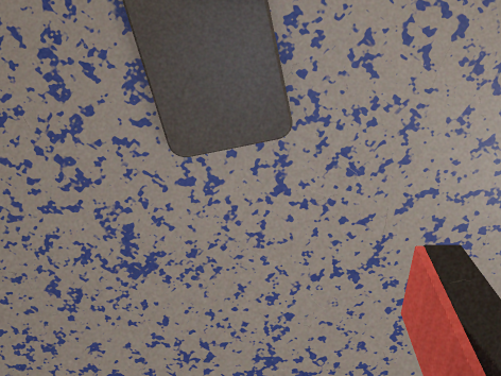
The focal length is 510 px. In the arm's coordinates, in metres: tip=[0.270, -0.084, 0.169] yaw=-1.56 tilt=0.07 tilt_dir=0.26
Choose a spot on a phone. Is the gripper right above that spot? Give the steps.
Phone: at (196, 0)
Spot straight below the gripper: (214, 34)
Error right in the image ≈ -0.009 m
Error up in the image ≈ 0.017 m
Image right, in the arm's axes = (cos(yaw), sin(yaw)) = (cos(-1.56), sin(-1.56)) = (0.011, -1.000)
Image up, in the arm's axes = (-sin(yaw), cos(yaw)) = (1.000, 0.011)
Move = error right × image right + error up × image up = -0.009 × (0.011, -1.000) + 0.017 × (1.000, 0.011) = (0.017, 0.009) m
Target = tip + move = (0.270, -0.084) + (0.017, 0.009) = (0.287, -0.075) m
Length of the move = √(0.017² + 0.009²) = 0.019 m
Lined up (within 0.02 m)? 0.019 < 0.02, so yes
